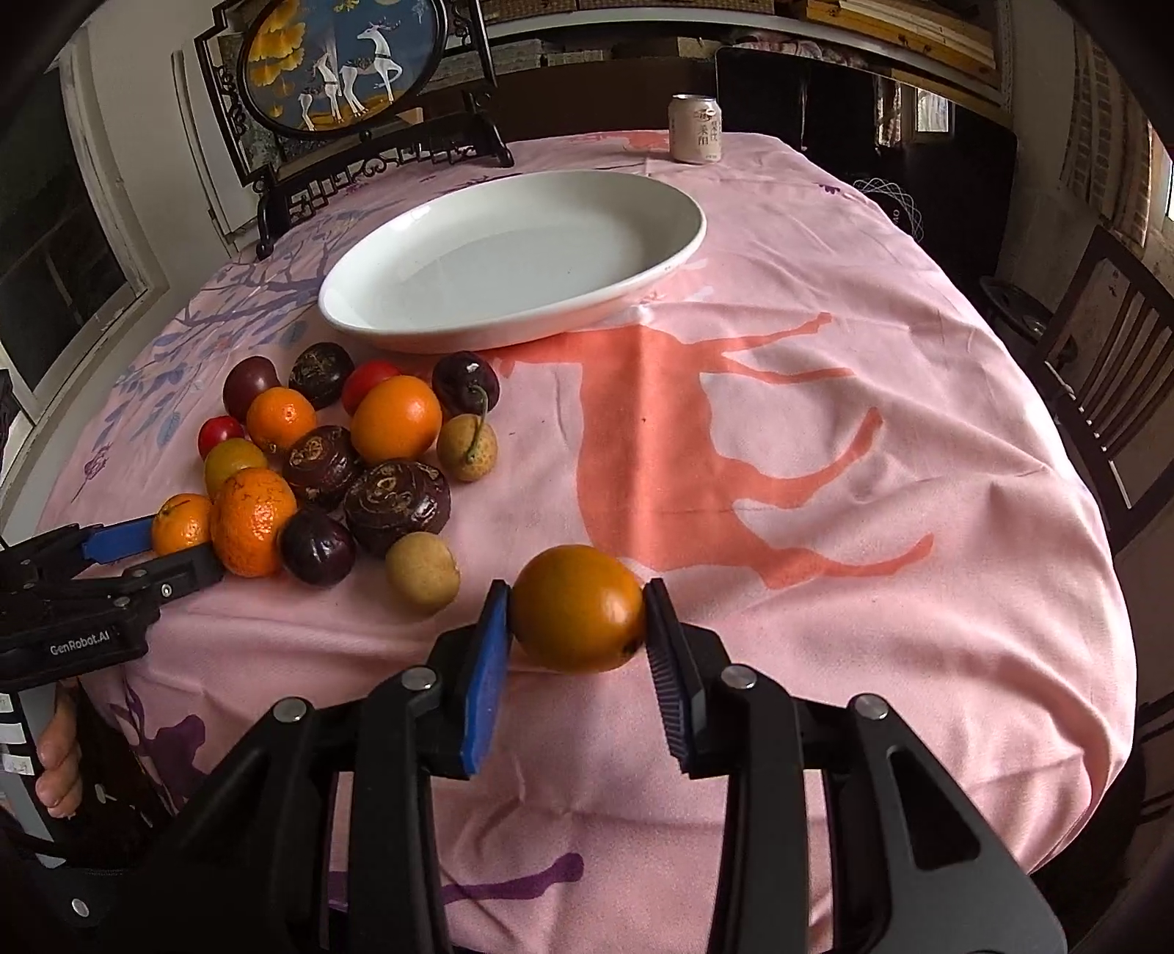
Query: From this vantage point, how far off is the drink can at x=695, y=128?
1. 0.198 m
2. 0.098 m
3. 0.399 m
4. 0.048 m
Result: 3
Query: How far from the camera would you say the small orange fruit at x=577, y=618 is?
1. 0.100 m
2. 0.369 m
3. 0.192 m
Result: 1
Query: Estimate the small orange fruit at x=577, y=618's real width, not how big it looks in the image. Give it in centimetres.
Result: 3.2 cm.
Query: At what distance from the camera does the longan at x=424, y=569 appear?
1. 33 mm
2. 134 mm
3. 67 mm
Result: 2
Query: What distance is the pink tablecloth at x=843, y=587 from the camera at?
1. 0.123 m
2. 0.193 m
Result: 1
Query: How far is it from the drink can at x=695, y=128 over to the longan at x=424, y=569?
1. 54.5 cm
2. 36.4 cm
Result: 1
